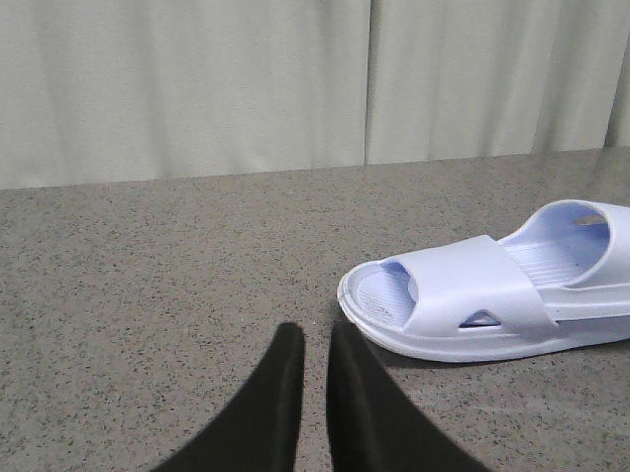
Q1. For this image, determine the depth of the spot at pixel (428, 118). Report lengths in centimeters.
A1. 63.9 centimeters

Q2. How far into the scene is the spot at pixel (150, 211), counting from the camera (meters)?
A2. 0.512 meters

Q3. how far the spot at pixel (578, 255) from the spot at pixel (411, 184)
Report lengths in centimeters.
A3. 24.8 centimeters

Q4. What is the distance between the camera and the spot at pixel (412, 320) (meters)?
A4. 0.318 meters

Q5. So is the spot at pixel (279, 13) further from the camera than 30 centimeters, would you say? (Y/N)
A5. Y

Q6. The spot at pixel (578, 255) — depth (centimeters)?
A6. 38.4 centimeters

